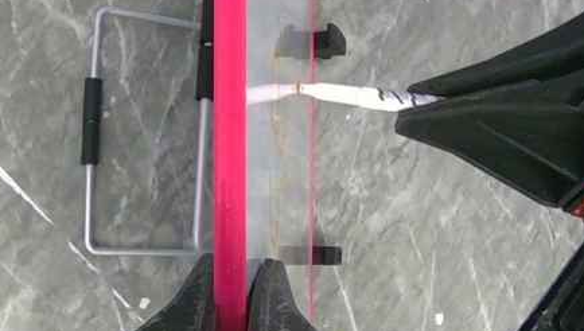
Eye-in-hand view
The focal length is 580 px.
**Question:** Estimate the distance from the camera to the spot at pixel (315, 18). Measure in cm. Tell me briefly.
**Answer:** It's 43.7 centimeters away.

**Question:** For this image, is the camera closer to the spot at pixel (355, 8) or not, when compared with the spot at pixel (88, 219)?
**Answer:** Nope

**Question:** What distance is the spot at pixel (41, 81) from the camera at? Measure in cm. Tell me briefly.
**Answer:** Roughly 34.5 centimeters.

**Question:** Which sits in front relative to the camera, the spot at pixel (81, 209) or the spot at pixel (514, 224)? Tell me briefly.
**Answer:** The spot at pixel (81, 209), I think.

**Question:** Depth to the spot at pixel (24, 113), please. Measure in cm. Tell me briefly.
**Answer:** 33.9 centimeters.

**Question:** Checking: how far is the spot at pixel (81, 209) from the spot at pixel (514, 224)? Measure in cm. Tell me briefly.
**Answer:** 37.0 centimeters

